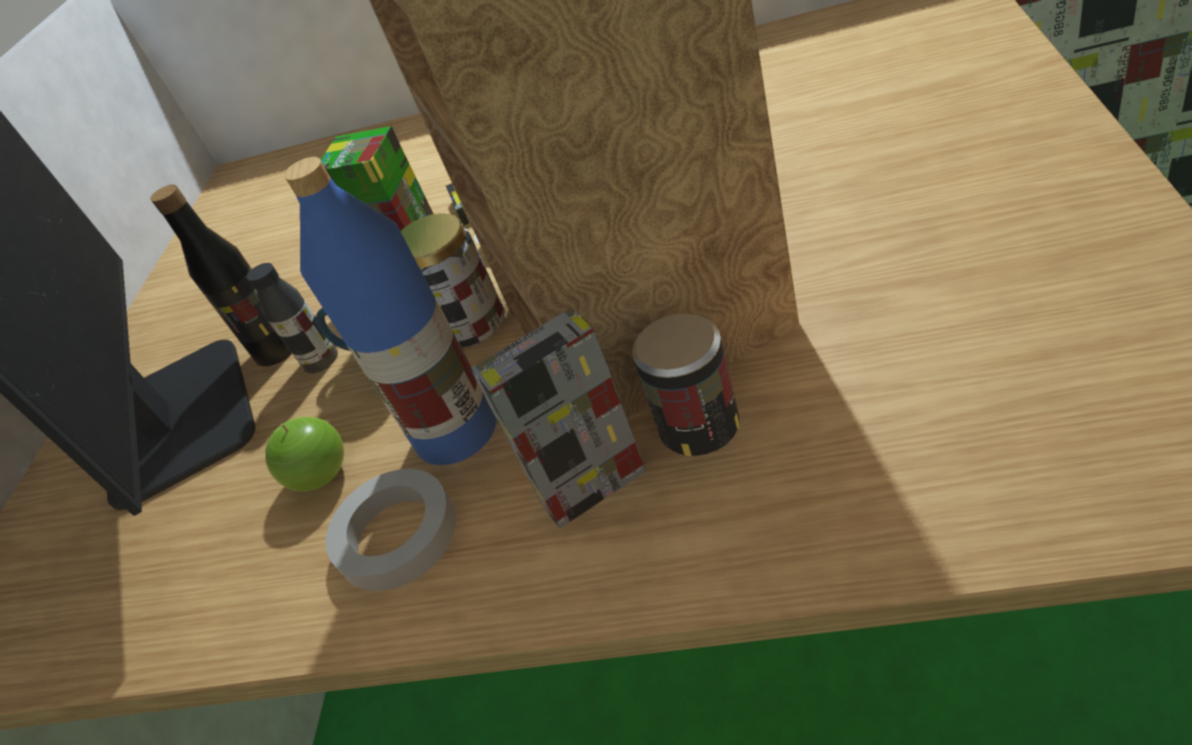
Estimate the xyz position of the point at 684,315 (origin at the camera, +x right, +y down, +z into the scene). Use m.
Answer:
(0.075, -0.048, 0.727)

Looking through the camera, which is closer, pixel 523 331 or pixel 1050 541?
pixel 1050 541

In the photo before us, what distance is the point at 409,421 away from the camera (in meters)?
0.795

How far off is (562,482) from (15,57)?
968mm

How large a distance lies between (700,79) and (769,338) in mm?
280

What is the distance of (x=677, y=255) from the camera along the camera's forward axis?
727 millimetres

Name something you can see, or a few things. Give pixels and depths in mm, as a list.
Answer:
- can (687, 384): 691 mm
- jar (455, 277): 889 mm

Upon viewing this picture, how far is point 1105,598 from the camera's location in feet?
1.982

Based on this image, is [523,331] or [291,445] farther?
[523,331]

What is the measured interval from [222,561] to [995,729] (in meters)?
1.039

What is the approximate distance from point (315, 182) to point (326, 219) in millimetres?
29

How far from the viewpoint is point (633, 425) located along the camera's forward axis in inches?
31.73

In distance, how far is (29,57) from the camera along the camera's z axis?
1138mm

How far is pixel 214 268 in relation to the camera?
36.99 inches

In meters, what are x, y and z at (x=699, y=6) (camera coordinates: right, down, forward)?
(0.073, -0.258, 0.608)

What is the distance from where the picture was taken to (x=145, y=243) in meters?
1.292

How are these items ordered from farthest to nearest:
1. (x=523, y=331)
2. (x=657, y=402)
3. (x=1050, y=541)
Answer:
(x=523, y=331), (x=657, y=402), (x=1050, y=541)

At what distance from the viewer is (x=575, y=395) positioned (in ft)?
2.201
